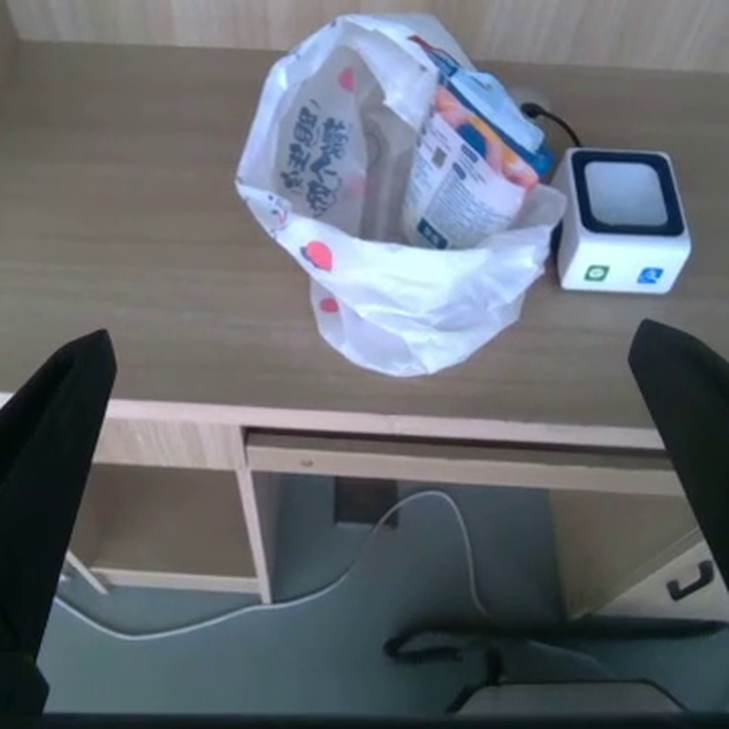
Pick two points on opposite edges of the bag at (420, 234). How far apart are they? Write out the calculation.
Actual size ≈ 27.4 cm
Edges: (292, 51), (492, 336)
Size in pixels = √((492 - 292)² + (336 - 51)²) = 348 px
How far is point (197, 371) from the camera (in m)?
0.516
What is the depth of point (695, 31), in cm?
70.5
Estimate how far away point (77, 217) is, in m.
0.606
